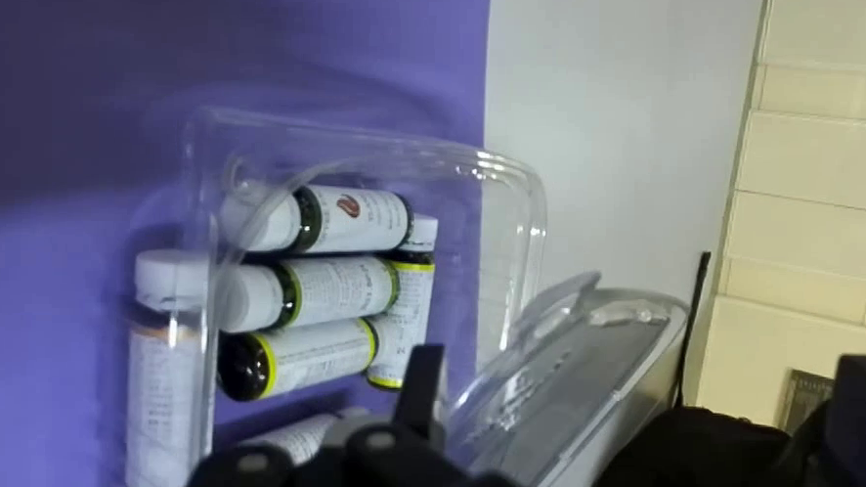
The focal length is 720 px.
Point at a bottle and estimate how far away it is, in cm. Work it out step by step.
Position in the image: (290, 292)
Edges: (303, 259), (311, 323)
Span in pixels = sqrt((311 - 303)^2 + (323 - 259)^2) = 64 px
Physical span ≈ 2.2 cm
Distance from the camera = focal length * physical span / span in pixels = 720 * 2.2 / 64 = 24.8 cm
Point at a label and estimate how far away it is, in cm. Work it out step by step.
Position in the image: (364, 211)
Edges: (358, 188), (358, 250)
Span in pixels = 250 - 188 = 62 px
Physical span ≈ 2.3 cm
Distance from the camera = focal length * physical span / span in pixels = 720 * 2.3 / 62 = 26.7 cm
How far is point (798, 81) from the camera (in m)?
3.94
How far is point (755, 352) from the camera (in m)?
4.60
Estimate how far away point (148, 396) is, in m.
0.21
